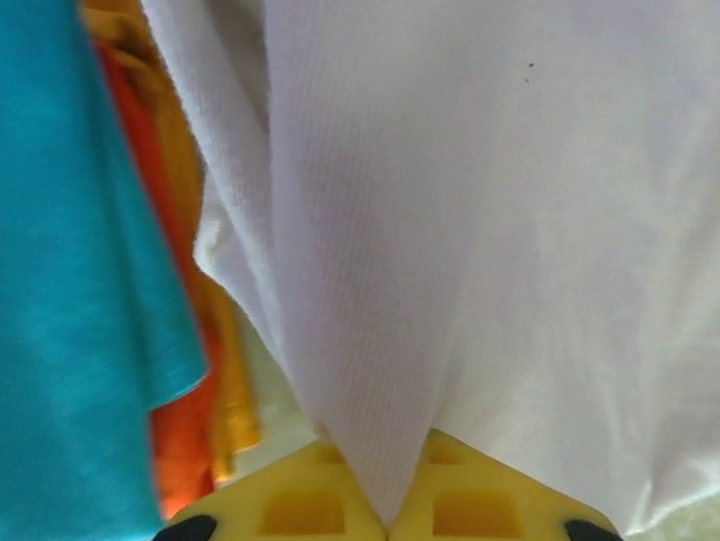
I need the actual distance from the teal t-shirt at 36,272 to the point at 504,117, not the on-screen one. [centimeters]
distance from the teal t-shirt at 36,272 to the point at 504,117 is roughly 17.0 cm
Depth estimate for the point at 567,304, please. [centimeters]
From the lens, the point at 567,304 is about 20.6 cm away.
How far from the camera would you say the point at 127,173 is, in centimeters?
The distance from the camera to the point at 127,173 is 19.0 cm.
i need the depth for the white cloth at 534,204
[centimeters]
The white cloth at 534,204 has a depth from the camera of 20.1 cm.
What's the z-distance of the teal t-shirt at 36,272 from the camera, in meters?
Along the camera's viewing axis, the teal t-shirt at 36,272 is 0.186 m out.
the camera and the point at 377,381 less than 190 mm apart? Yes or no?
yes
